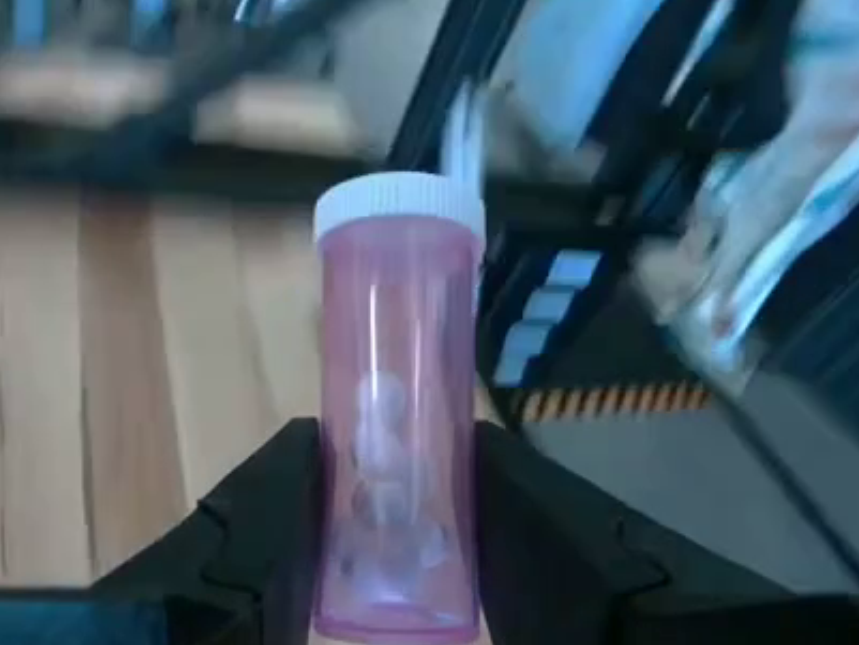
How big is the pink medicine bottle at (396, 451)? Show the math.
Physical span ≈ 6.4 cm
Endpoints: (396, 643), (398, 172)
Span in the image = √((398 - 396)² + (643 - 172)²) = 471 px
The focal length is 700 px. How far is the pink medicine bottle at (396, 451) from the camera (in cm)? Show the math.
Depth = focal length × physical span / span in the image = 700 × 6.4 / 471 = 9.5 cm
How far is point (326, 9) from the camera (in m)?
0.381
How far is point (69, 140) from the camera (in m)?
0.416
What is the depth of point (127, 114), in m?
0.411
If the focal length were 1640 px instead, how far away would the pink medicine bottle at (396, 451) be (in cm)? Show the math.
Depth = focal length × physical span / span in the image = 1640 × 6.4 / 471 = 22.3 cm
